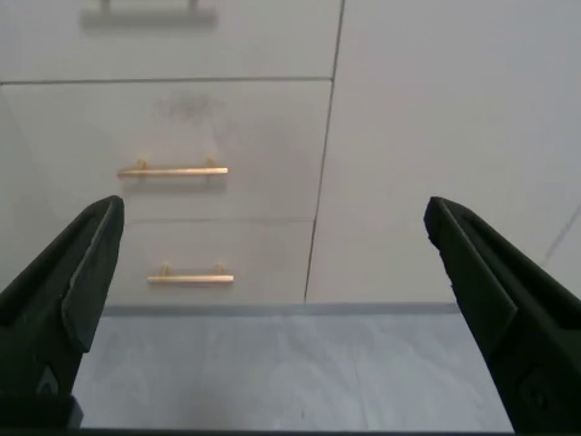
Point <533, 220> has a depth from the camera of 665 millimeters.
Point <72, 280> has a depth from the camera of 96 millimeters.
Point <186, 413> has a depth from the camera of 667 millimeters.
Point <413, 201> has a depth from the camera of 608 millimeters.
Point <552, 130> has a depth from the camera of 545 millimeters.
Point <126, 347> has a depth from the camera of 720 millimeters.
